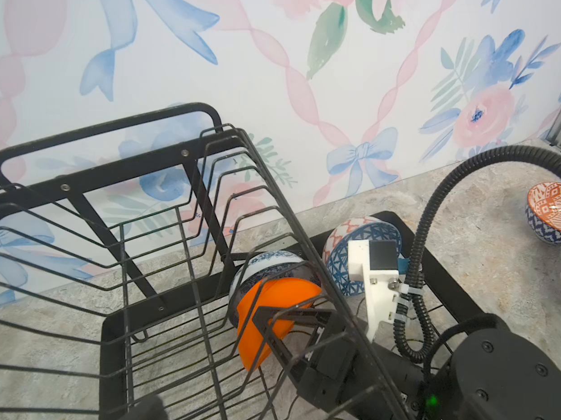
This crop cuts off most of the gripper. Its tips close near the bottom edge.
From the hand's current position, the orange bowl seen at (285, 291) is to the left.
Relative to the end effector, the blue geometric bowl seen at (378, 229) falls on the right.
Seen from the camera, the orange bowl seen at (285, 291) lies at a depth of 320 millimetres.
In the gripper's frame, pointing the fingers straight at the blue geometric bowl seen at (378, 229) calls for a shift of 90 millimetres to the right and 80 millimetres down.
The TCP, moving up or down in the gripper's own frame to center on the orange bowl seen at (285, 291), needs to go 103 millimetres down.
